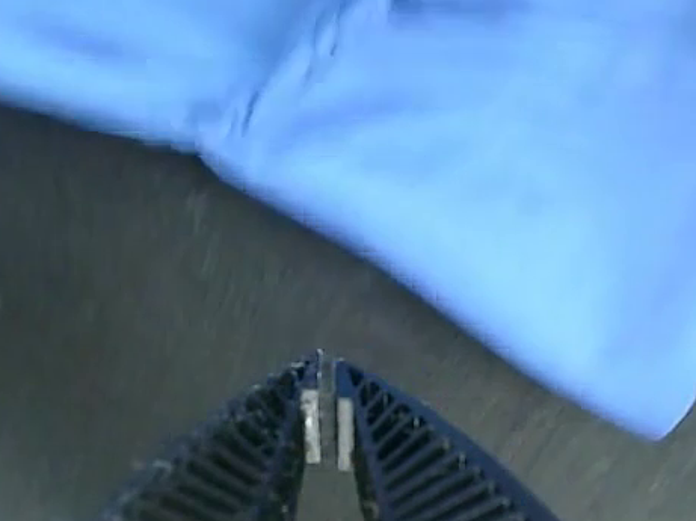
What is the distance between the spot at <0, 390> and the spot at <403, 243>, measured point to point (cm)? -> Roughly 14.1 cm in a straight line.
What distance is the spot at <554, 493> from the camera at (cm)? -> The camera is 23.7 cm from the spot at <554, 493>.
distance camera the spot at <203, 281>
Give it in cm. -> Maybe 20.9 cm.
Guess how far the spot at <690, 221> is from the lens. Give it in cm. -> It's 19.3 cm away.
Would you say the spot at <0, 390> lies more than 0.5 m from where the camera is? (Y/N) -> N
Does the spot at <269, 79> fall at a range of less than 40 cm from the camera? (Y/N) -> Y
